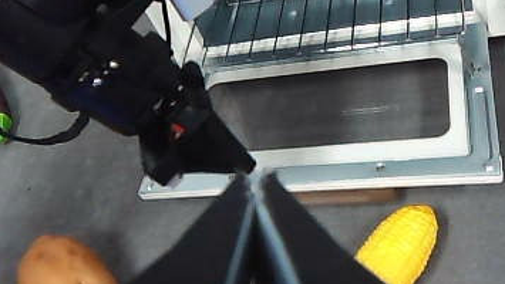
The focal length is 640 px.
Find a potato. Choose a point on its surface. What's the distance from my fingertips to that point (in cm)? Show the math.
Where the fingertips would meet: pixel (260, 186), depth ≈ 13.4 cm
Potato: pixel (67, 276), depth ≈ 49.6 cm
Ahead = object depth - fingertip depth = 49.6 - 13.4 = 36.2 cm
Right of the fingertips ≈ -14.9 cm
Down from the fingertips ≈ 13.9 cm
Distance = √(ahead² + right² + down²) = √(36.2² + (-14.9)² + 13.9²) = 41.5 cm
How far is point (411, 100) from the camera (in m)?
0.571
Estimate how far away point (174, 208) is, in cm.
57.6
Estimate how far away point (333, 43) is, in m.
0.592
